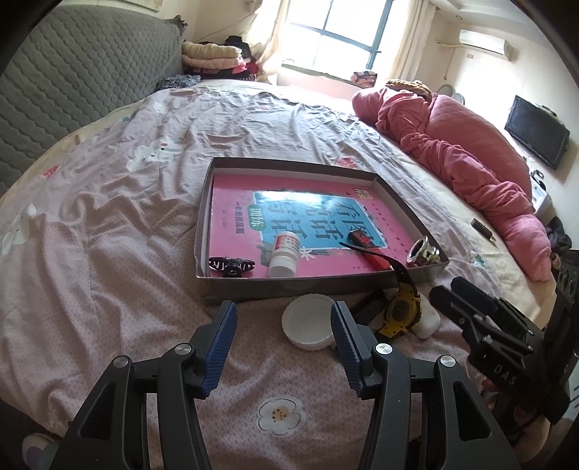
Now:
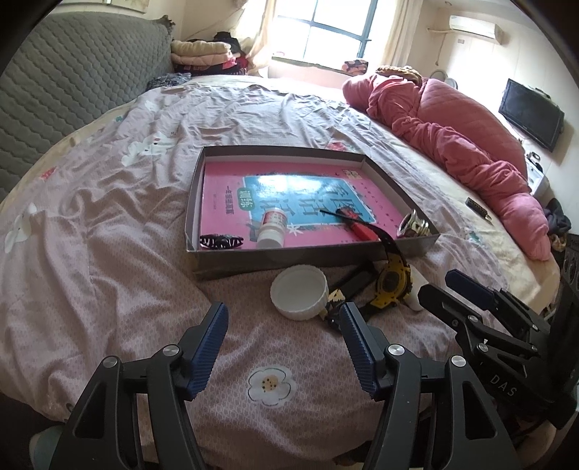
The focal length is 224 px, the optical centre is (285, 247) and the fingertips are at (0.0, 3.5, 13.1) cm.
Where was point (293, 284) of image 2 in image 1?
[305, 313]
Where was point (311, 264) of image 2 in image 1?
[324, 293]
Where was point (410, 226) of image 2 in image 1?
[421, 253]
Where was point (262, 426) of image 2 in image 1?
[271, 454]
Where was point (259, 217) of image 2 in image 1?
[271, 238]
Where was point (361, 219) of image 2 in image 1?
[373, 243]
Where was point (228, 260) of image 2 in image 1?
[240, 287]
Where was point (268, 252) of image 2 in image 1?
[281, 281]
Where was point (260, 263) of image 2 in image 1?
[271, 291]
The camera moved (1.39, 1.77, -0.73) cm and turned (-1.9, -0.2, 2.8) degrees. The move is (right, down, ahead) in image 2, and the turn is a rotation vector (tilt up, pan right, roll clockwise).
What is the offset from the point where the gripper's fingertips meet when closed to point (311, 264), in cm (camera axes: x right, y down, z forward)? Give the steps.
Match in image 1: (324, 293)
Lens distortion: too large to triangulate
Depth ≈ 21.6 cm
Right of the camera = (x − centre x) × depth / focal length = (311 − 285) × 21.6 / 224 = 2.5 cm
Down from the camera = (y − centre y) × depth / focal length = (264 − 247) × 21.6 / 224 = 1.6 cm
Offset = (right, down, depth) − fingertips = (2.5, 1.6, 21.6) − (0.0, 3.5, 13.1) = (2.5, -1.9, 8.5) cm
Would the fingertips close on that exact spot? no
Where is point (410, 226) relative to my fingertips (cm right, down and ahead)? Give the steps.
Match in image 1: (421, 253)
Lens distortion: too large to triangulate
Depth ≈ 24.4 cm
Right of the camera ≈ 15.4 cm
Down from the camera ≈ -2.7 cm
Offset = (right, down, depth) − fingertips = (15.4, -2.7, 24.4) − (0.0, 3.5, 13.1) = (15.4, -6.2, 11.3) cm
Would the fingertips close on that exact spot? no
